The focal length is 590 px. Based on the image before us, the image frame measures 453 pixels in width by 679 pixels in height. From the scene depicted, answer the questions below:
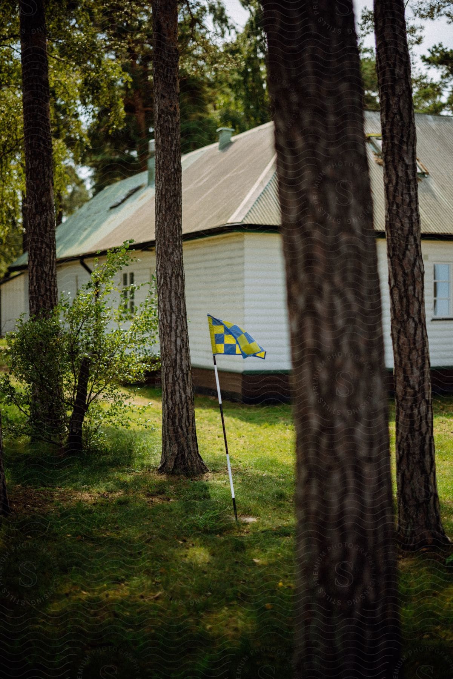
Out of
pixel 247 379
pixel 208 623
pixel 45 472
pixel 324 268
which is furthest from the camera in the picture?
pixel 247 379

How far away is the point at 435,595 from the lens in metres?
3.50

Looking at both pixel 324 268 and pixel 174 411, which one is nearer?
pixel 324 268

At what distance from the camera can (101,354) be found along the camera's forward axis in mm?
6305

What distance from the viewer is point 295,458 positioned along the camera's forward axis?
9.09ft

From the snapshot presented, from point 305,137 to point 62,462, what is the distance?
190 inches

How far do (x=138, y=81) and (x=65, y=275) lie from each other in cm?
784

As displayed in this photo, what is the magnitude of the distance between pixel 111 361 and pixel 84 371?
311 millimetres

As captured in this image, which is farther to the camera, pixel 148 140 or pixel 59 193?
pixel 148 140

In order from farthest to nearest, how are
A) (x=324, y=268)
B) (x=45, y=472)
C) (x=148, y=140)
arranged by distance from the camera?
(x=148, y=140) → (x=45, y=472) → (x=324, y=268)

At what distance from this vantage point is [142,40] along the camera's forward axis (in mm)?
8688

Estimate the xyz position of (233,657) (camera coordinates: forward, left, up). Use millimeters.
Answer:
(2875, -33, -1555)

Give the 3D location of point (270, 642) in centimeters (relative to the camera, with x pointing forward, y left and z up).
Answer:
(303, -23, -156)

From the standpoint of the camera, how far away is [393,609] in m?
2.83

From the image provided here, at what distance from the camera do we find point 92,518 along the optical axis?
15.1 ft

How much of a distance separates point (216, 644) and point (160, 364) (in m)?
4.19

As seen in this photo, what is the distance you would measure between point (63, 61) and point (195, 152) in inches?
394

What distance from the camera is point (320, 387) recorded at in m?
2.62

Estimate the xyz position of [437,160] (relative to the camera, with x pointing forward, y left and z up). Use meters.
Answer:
(14.06, -5.04, 4.29)

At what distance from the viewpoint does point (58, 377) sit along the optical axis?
6223 mm

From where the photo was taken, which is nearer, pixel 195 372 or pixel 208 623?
pixel 208 623

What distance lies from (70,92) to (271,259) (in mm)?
4680

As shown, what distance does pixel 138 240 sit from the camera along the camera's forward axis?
14391mm
